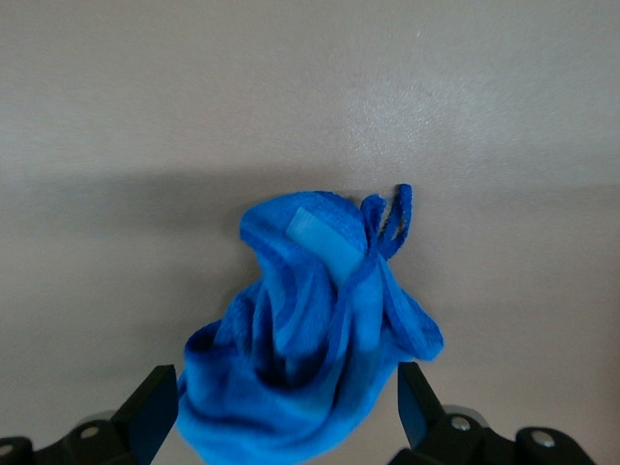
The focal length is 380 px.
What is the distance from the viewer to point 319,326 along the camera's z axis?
0.487 ft

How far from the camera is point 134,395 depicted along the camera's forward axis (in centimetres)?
12.3

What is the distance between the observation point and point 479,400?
0.659 feet

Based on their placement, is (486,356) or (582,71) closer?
(582,71)

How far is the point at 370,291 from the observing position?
145 millimetres

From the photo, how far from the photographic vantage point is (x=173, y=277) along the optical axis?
187 mm

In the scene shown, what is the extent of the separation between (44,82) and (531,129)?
0.224 meters

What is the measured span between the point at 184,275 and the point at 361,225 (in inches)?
3.73

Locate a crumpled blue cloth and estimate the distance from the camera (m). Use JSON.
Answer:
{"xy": [310, 339], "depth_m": 0.148}

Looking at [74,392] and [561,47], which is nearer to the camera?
[561,47]

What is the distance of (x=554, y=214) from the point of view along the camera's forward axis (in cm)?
18.0

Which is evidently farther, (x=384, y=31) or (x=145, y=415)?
(x=384, y=31)

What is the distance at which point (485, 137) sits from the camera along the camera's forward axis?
6.80 inches

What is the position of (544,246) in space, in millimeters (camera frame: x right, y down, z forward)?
(115, 6, 183)

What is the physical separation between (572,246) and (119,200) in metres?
0.222

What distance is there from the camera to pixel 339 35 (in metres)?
0.164

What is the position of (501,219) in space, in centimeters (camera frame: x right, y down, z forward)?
(9.1, -0.7, 18.1)

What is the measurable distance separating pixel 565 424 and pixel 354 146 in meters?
0.190
